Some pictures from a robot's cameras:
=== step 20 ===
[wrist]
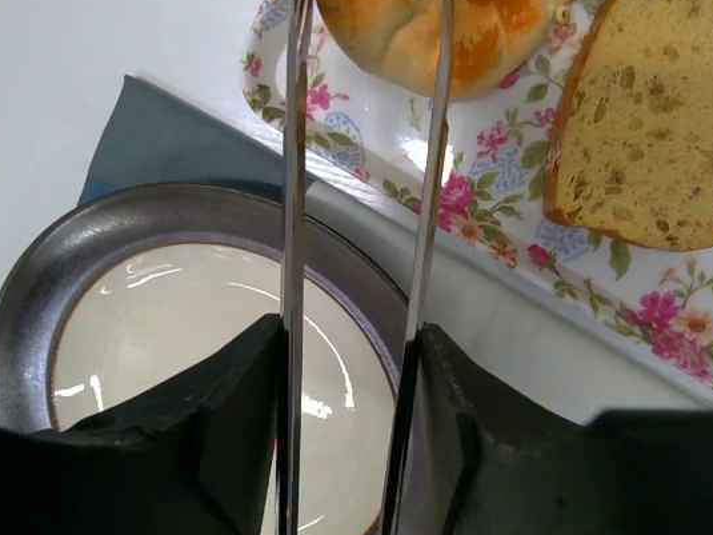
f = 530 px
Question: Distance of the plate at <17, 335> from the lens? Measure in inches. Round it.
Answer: 9

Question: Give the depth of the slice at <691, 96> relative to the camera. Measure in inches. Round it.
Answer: 7

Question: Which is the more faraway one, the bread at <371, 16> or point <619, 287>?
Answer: point <619, 287>

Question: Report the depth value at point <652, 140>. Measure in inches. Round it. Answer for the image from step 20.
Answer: 7

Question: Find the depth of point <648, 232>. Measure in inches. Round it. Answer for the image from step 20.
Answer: 7

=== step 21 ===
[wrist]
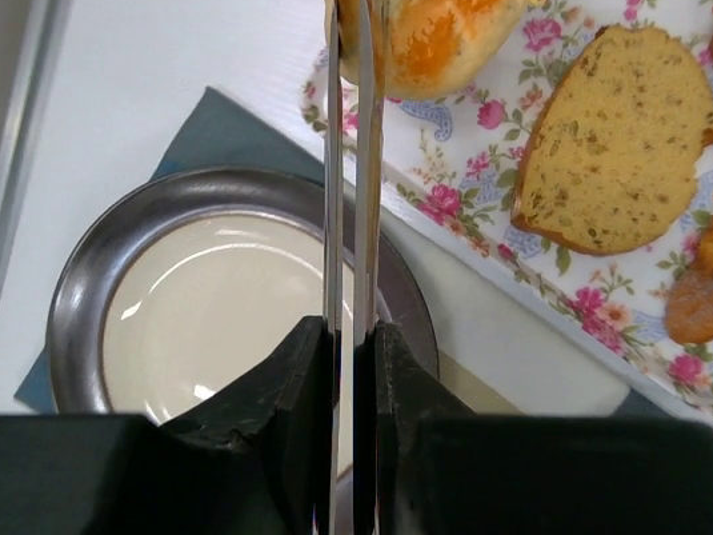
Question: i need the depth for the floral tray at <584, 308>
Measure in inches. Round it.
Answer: 11

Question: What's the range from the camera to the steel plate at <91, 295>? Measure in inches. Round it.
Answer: 12

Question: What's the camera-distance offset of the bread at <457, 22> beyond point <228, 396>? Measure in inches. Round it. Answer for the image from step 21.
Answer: 3

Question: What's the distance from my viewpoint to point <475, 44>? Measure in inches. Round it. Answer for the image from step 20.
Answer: 7

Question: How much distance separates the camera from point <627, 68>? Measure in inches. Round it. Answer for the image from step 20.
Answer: 7

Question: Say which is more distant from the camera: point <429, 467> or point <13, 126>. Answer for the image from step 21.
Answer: point <13, 126>

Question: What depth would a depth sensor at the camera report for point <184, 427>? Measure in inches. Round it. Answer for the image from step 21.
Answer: 3

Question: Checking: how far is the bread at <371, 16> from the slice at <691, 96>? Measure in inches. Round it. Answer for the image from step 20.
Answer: 4

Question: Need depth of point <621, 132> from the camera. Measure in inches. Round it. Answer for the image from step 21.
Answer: 10

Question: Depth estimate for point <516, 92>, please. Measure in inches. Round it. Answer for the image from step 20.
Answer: 8

